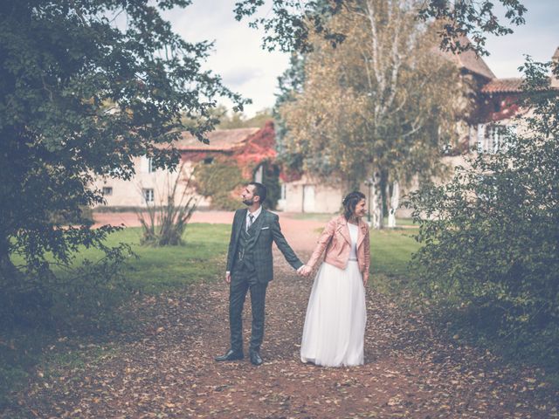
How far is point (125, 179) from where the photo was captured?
812 centimetres

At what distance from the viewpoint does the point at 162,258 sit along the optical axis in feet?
48.2

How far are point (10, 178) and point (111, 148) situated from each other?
1.22 meters

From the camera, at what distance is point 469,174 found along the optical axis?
730 cm

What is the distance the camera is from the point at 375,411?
5.28 metres

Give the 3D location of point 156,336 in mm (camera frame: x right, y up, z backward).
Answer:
(-1658, -1717, -7910)

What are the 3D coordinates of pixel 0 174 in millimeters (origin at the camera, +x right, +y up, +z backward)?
(-3186, 404, -6684)

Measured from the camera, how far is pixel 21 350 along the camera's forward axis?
22.4 ft

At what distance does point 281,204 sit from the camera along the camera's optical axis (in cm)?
4341

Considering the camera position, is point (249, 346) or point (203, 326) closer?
point (249, 346)

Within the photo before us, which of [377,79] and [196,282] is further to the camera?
[377,79]

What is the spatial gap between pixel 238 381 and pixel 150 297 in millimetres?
4601

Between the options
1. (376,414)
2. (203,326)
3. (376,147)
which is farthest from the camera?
(376,147)

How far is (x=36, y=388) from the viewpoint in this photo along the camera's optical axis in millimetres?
5805

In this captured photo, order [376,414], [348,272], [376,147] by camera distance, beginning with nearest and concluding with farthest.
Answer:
[376,414] < [348,272] < [376,147]

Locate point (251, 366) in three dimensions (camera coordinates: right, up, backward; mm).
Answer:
(-311, -1773, -6621)

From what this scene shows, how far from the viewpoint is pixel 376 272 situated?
44.1ft

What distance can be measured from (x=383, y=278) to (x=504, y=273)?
642cm

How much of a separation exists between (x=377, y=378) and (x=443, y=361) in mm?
1009

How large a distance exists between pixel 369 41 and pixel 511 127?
1768cm

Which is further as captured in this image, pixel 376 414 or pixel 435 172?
pixel 435 172

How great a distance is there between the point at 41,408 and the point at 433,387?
3769 millimetres

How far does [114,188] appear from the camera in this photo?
3922 centimetres
